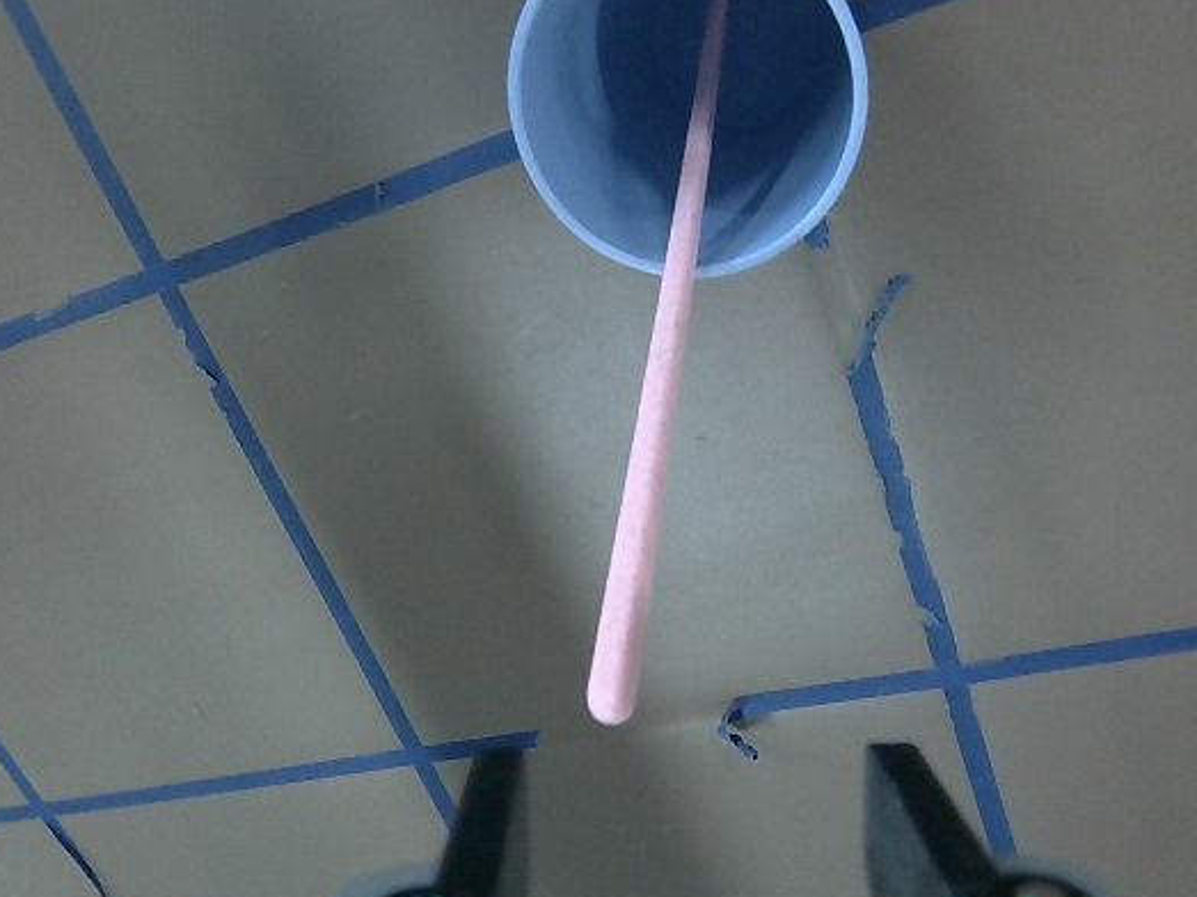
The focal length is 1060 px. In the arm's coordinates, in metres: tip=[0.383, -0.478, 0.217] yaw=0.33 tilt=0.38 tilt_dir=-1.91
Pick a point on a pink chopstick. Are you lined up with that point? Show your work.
Pink chopstick: at (614, 683)
Where the gripper would land: (808, 345)
Error right in the picture: about -0.018 m
Error up in the picture: about 0.003 m
Picture right, in the arm's axes = (cos(yaw), sin(yaw)) = (cos(0.33), sin(0.33)) = (0.946, 0.324)
Picture up, in the arm's axes = (-sin(yaw), cos(yaw)) = (-0.324, 0.946)
Move = error right * picture right + error up * picture up = -0.018 * (0.946, 0.324) + 0.003 * (-0.324, 0.946) = (-0.018, -0.003) m
Target = tip + move = (0.383, -0.478) + (-0.018, -0.003) = (0.365, -0.481) m
Length of the move = sqrt((-0.018)^2 + (-0.003)^2) = 0.018 m
Lined up (within 0.02 m)? 0.018 < 0.02, so yes
